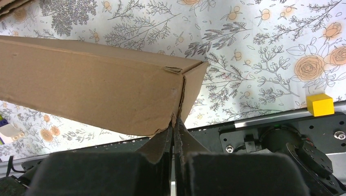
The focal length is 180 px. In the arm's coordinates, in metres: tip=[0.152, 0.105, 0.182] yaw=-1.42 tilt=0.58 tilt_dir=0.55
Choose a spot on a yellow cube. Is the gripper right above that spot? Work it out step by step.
Yellow cube: pixel (320, 104)
Where the gripper would land: (200, 76)
Offset right in the image ≈ 0.182 m
Offset up in the image ≈ -0.029 m
Image right, in the arm's axes = (cos(yaw), sin(yaw)) = (cos(-1.42), sin(-1.42)) = (0.150, -0.989)
Image up, in the arm's axes = (-sin(yaw), cos(yaw)) = (0.989, 0.150)
Move = offset right × image right + offset up × image up = 0.182 × (0.150, -0.989) + (-0.029) × (0.989, 0.150) = (-0.001, -0.184) m
Goal = tip + move = (0.152, 0.105) + (-0.001, -0.184) = (0.151, -0.079) m
Length of the move = √((-0.001)² + (-0.184)²) = 0.184 m
Lined up (within 0.02 m)? 0.184 ≥ 0.02, so no
